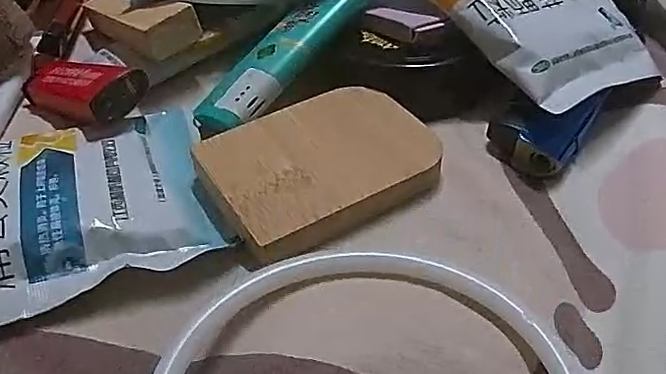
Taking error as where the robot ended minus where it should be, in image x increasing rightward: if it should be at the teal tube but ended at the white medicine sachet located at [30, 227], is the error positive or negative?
Negative

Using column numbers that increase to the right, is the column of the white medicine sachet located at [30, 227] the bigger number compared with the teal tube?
No

